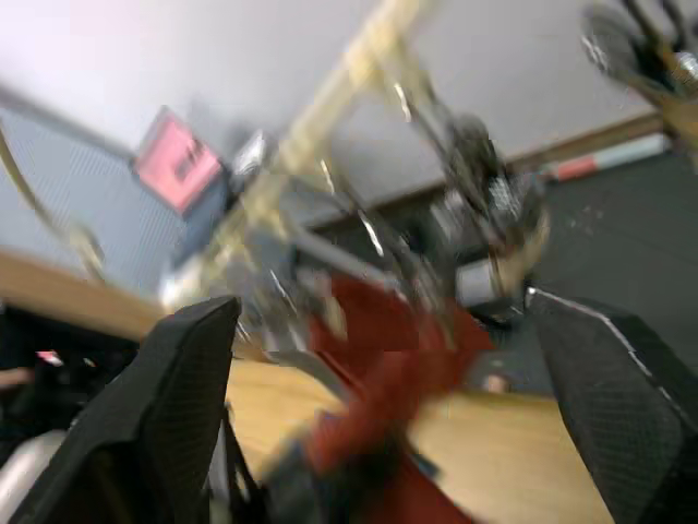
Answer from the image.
- Which is the more faraway one, point (116, 495) or point (568, 370)?
- point (568, 370)
- Tell me if point (151, 413) is beyond 20cm from the camera.
- no
- How far back from the lens is point (536, 296)?
- about 10.0cm
